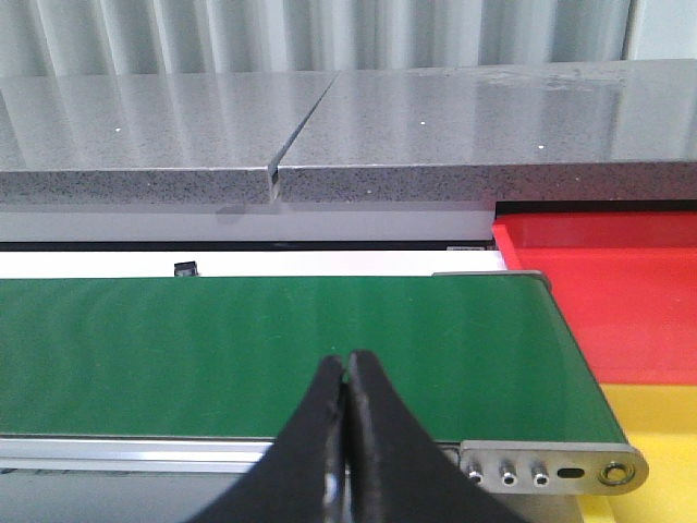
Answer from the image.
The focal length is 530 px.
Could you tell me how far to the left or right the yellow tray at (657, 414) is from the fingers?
Roughly 183 mm to the right.

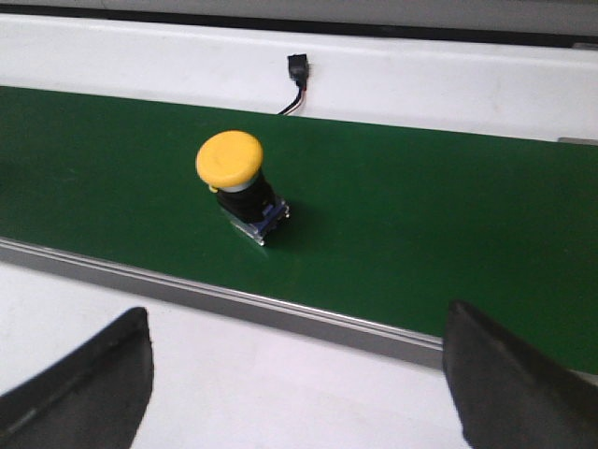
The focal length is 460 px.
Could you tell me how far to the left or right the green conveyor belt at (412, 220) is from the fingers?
Roughly 71 mm to the right.

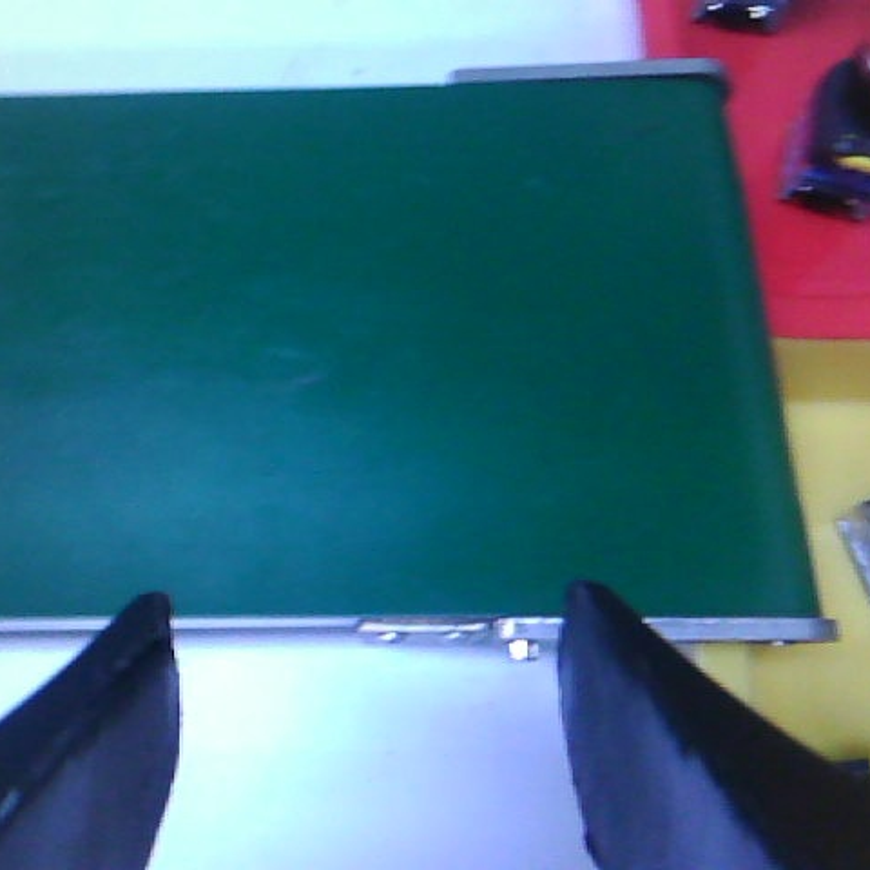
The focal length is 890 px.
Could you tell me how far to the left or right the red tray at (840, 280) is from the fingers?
Roughly 157 mm to the right.

